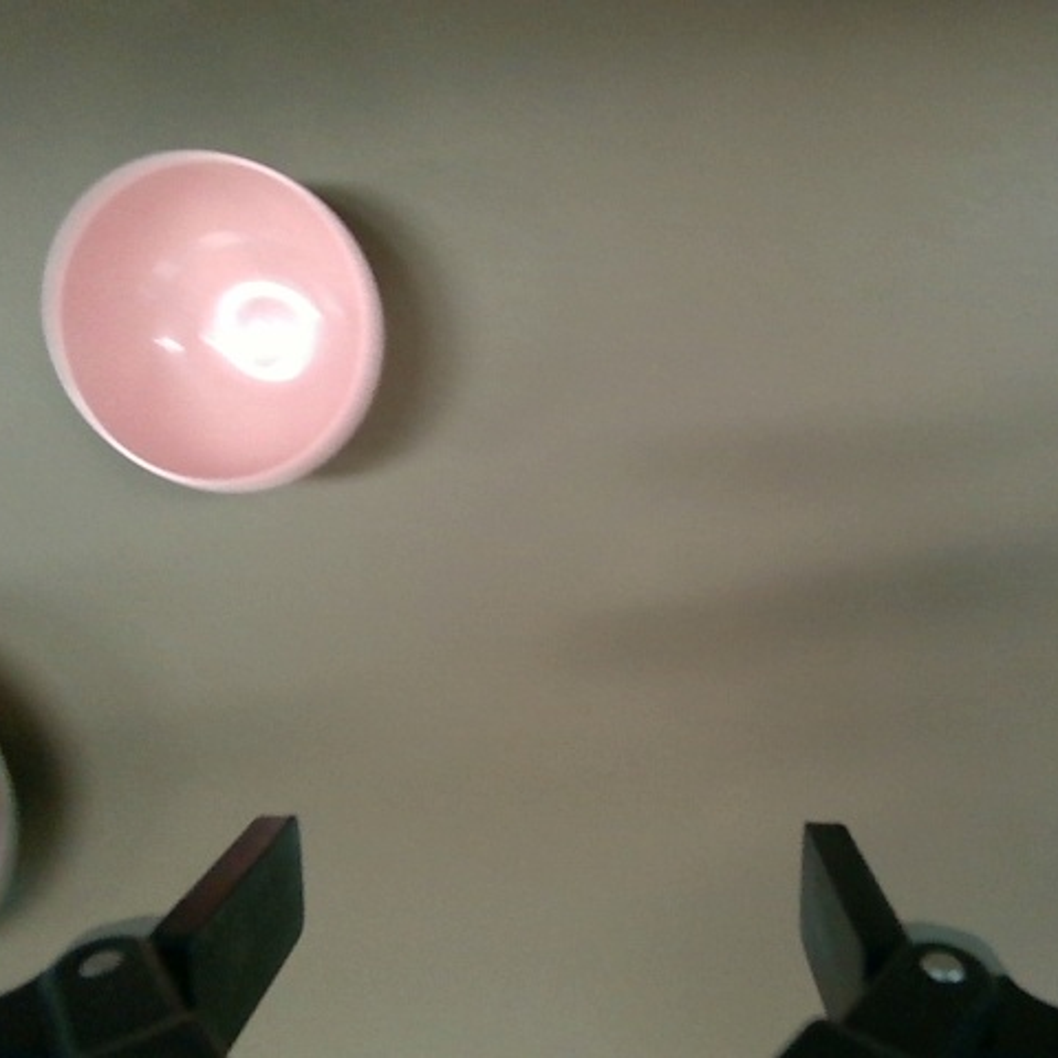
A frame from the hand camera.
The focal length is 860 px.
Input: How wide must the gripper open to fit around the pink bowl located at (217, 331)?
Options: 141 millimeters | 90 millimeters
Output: 141 millimeters
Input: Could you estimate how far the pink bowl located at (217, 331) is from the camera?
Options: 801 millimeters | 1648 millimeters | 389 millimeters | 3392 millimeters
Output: 389 millimeters
